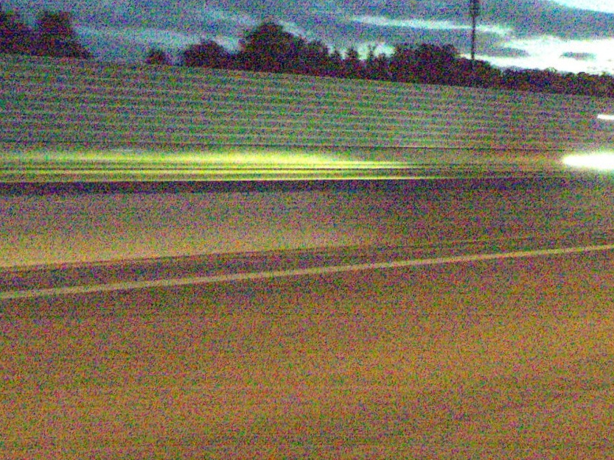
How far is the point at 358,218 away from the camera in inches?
419

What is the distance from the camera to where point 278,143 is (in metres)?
31.7

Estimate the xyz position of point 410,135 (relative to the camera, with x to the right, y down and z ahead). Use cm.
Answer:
(506, -444, 3535)

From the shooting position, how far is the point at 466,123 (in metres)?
37.1

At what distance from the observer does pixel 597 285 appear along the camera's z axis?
8.35 metres

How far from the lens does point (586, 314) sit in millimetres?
6860

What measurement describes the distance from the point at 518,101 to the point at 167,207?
33.1m

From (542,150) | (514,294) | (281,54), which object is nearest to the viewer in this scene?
(514,294)

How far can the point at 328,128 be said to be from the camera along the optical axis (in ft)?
108

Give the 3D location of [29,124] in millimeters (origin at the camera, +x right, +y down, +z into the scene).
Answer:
(-10219, -3742, 26305)

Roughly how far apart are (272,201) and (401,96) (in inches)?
1024

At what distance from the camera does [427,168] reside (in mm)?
34296

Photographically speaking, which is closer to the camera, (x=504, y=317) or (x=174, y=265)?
(x=504, y=317)

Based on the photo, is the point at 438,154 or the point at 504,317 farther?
the point at 438,154

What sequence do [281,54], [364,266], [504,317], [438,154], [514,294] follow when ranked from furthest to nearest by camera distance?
[281,54] → [438,154] → [364,266] → [514,294] → [504,317]

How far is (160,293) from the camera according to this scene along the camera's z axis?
24.3 ft

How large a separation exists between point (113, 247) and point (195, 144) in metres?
21.3

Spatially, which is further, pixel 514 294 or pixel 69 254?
pixel 69 254

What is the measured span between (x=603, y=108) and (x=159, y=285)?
4028 centimetres

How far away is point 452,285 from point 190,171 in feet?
73.6

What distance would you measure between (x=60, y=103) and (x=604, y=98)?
3106cm

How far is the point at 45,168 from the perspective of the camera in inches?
1001

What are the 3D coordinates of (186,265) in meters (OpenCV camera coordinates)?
(-1.50, 0.41, 9.07)
